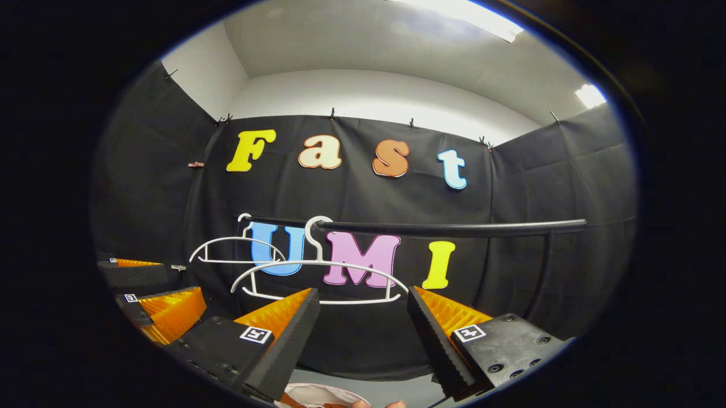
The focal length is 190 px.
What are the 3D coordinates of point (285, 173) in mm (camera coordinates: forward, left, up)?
(918, 415, 189)

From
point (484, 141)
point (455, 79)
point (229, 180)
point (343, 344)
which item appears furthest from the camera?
point (455, 79)

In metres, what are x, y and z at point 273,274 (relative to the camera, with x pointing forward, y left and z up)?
(0.765, 0.438, -0.390)

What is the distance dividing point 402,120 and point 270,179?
1.099 m

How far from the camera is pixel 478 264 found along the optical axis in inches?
34.11

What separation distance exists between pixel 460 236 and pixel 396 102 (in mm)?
1651

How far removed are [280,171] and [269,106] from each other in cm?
82.1

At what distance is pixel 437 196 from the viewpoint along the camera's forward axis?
1015 mm

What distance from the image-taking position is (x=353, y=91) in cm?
142.6

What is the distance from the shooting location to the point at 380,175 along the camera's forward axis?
3.299 feet

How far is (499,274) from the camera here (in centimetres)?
77.3

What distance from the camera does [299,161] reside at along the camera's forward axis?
954 mm

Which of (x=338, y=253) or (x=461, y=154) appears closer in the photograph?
(x=338, y=253)

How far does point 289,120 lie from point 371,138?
55.5cm

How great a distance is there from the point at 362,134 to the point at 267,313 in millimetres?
1143

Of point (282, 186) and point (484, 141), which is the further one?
point (484, 141)

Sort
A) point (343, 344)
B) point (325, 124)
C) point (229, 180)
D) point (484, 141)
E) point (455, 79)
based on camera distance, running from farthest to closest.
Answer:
point (455, 79) > point (484, 141) > point (325, 124) > point (229, 180) > point (343, 344)

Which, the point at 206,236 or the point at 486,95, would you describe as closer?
the point at 206,236

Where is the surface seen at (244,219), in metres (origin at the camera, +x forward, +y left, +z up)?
(0.542, 0.409, -0.058)

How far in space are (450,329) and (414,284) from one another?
2.827 feet

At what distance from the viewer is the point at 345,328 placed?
70.8cm

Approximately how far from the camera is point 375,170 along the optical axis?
39.66 inches

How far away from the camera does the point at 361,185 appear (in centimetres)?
95.3
